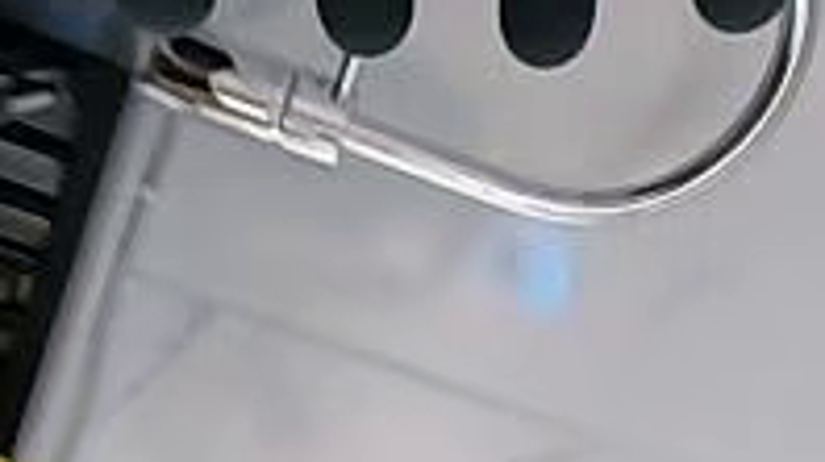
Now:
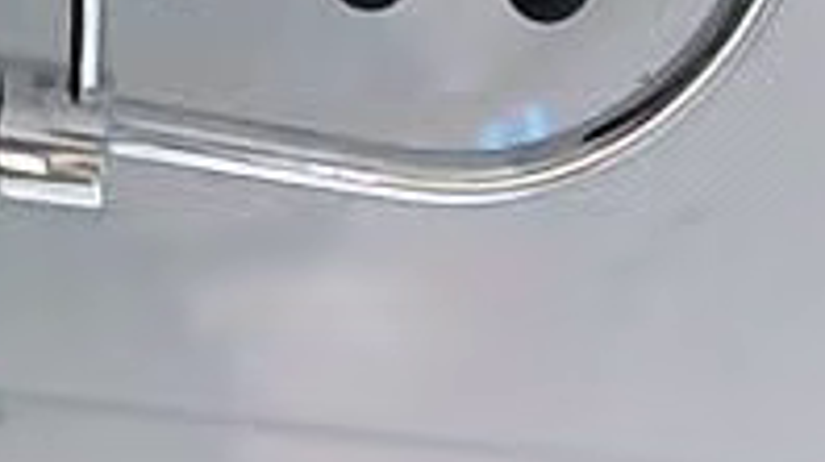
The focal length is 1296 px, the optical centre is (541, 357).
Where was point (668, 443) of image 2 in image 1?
[660, 438]
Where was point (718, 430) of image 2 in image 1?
[698, 437]
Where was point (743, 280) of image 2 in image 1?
[732, 329]
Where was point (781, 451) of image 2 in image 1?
out of view
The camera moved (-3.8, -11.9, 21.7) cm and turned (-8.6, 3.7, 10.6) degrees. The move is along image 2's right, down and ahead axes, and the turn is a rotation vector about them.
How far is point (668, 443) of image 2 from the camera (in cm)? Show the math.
Match in image 1: (660, 438)
Lens distortion: small
Corrected for the turn = (660, 438) rotated by (8.6, -3.7, -10.6) degrees = (571, 229)
Parallax in y = 229 − 443 = -214 px
Pixels from centre = 229 − 357 = -128 px
Depth = (focal length × move down − pixels from centre × move ahead) / parallax = (1296 × (-11.9) − (-128) × 21.7) / (-214) = (-15422.4 − (-2777.6)) / (-214) = -12644.8 / (-214) = 59.1 cm
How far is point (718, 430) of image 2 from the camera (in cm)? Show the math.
Match in image 1: (698, 437)
Lens distortion: small
Corrected for the turn = (698, 437) rotated by (8.6, -3.7, -10.6) degrees = (608, 221)
Parallax in y = 221 − 430 = -209 px
Pixels from centre = 221 − 357 = -136 px
Depth = (focal length × move down − pixels from centre × move ahead) / parallax = (1296 × (-11.9) − (-136) × 21.7) / (-209) = (-15422.4 − (-2951.2)) / (-209) = -12471.2 / (-209) = 59.7 cm
